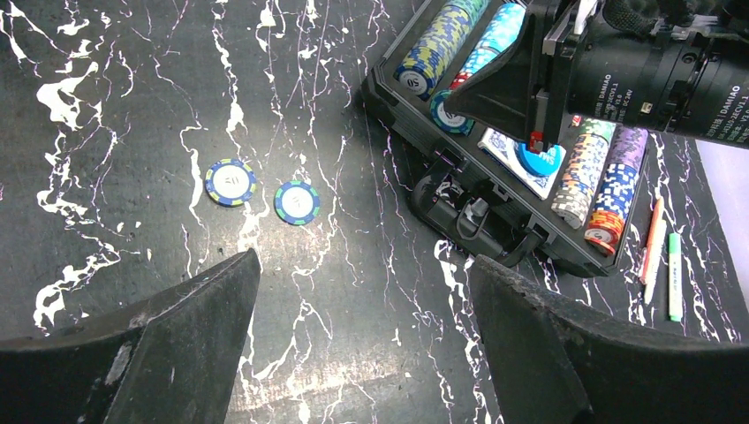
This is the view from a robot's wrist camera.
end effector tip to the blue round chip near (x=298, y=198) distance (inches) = 7.9
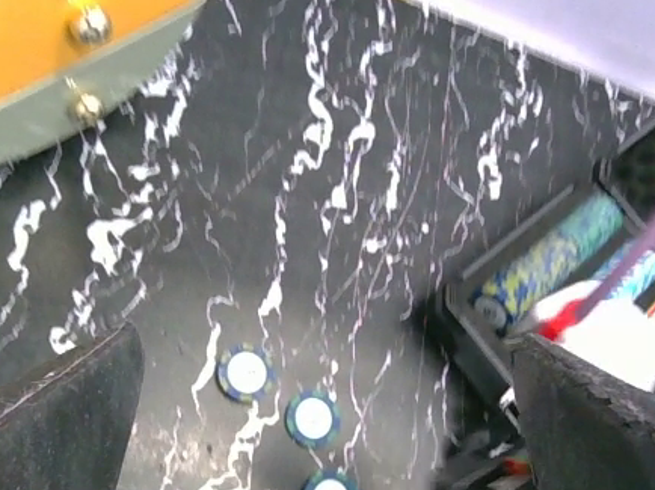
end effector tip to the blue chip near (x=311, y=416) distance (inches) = 12.8
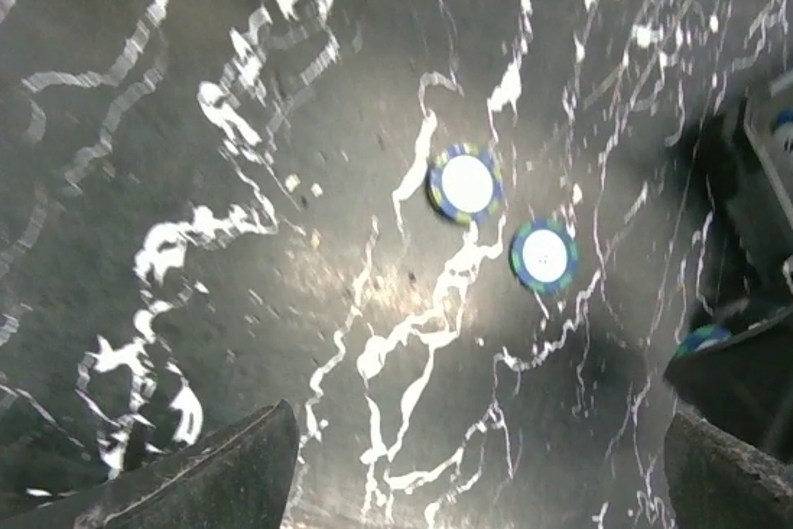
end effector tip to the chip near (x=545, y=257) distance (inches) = 8.2
